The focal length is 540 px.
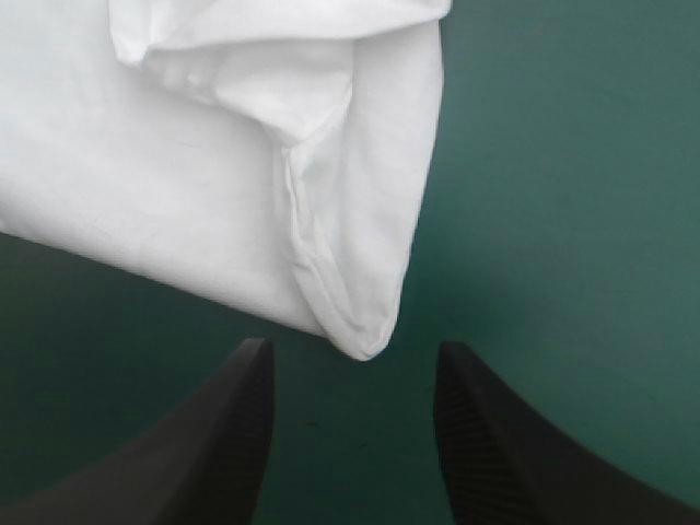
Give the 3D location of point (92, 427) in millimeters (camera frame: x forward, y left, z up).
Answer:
(197, 93, -69)

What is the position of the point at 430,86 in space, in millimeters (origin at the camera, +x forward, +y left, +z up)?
(176, -27, 49)

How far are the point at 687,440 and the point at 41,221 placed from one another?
0.749ft

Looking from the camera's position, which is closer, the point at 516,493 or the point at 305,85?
the point at 516,493

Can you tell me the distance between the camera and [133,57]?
0.616ft

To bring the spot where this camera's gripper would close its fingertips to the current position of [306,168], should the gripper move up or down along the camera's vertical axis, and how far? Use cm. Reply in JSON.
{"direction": "up", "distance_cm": 5.4}

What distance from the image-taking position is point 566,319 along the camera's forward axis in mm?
180

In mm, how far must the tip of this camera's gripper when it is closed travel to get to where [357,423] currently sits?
74

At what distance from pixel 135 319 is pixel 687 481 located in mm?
195

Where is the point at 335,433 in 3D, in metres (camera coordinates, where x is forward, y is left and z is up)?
(0.189, 0.005, -0.069)

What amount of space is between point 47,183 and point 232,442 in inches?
5.60

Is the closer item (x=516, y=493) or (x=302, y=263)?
(x=516, y=493)

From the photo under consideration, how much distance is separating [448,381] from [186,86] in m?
0.14

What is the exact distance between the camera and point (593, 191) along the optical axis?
17.9 centimetres

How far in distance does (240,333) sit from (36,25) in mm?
129

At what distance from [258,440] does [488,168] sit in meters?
0.12

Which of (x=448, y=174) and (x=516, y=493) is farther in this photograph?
(x=448, y=174)

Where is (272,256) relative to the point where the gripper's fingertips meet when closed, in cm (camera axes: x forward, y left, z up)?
(6.1, 2.7, 2.6)

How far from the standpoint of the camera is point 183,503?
6.2 centimetres

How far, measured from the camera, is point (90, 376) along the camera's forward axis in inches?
7.73

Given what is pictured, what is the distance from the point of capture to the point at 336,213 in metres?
0.17

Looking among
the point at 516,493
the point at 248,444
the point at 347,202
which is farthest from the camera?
the point at 347,202

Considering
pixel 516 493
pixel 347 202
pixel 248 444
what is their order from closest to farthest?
pixel 516 493 < pixel 248 444 < pixel 347 202

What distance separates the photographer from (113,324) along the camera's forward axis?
0.20 m

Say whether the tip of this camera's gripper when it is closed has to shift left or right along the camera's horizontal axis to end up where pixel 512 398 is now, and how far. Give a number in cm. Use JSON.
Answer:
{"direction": "right", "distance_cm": 2.7}

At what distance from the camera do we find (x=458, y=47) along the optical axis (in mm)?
180

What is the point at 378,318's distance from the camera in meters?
0.18
